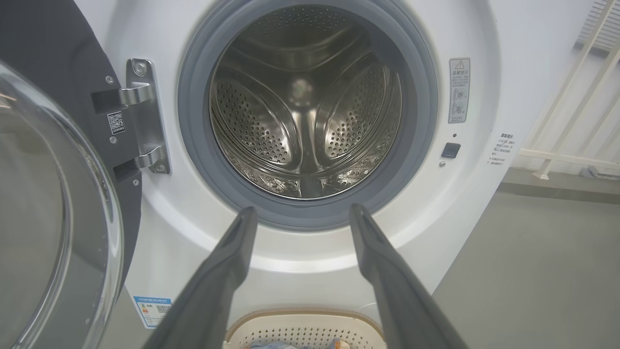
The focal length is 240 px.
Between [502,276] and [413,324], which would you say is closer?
[413,324]

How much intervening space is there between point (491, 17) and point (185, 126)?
1.162ft

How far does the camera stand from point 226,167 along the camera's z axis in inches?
13.38

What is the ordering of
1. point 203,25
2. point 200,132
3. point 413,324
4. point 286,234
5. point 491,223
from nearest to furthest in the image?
point 413,324 < point 203,25 < point 200,132 < point 286,234 < point 491,223

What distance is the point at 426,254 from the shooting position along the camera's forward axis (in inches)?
16.08

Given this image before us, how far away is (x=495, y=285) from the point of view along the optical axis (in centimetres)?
69.6

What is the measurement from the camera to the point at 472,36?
255 millimetres

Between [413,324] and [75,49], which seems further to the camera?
[75,49]

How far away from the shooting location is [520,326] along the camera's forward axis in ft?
1.929

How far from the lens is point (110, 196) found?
0.149 m

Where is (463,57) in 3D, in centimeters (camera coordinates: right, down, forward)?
(17.6, -12.8, 26.8)

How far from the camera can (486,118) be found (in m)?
0.299

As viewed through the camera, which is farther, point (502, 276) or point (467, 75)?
point (502, 276)

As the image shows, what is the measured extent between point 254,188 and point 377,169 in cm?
20.0

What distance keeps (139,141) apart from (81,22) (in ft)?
0.393

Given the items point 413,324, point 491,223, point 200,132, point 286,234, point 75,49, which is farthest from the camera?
point 491,223

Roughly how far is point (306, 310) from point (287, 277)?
0.276 feet

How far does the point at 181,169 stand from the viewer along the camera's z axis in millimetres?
313

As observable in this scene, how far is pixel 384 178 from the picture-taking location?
0.359 m

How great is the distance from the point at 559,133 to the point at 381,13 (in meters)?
1.396

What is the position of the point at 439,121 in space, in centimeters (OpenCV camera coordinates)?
(16.9, -6.1, 30.9)

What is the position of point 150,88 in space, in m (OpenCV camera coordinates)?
(-0.172, -0.088, 0.256)

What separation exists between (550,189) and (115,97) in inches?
65.22
